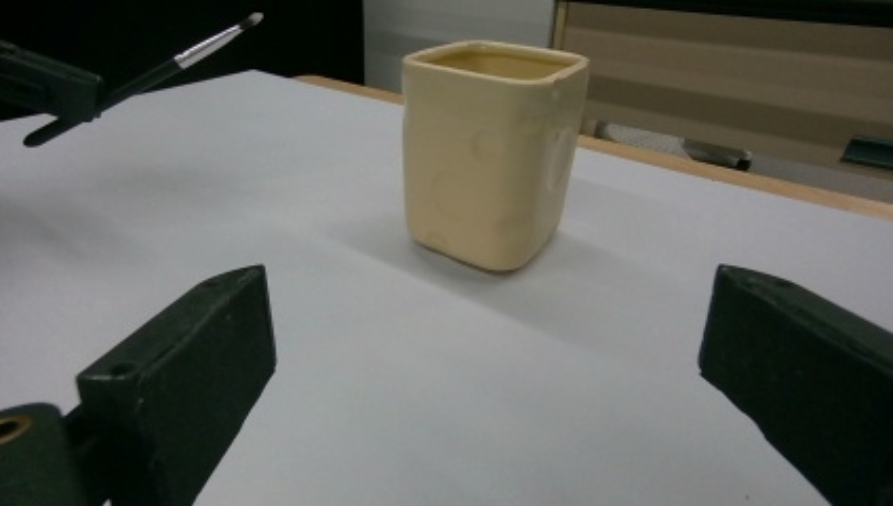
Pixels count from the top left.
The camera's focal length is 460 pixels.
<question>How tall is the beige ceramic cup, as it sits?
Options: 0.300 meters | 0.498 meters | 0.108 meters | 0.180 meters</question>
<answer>0.108 meters</answer>
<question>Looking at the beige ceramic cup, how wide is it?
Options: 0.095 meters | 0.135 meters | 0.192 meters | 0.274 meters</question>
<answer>0.095 meters</answer>
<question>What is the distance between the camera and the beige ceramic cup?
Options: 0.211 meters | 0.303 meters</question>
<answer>0.211 meters</answer>
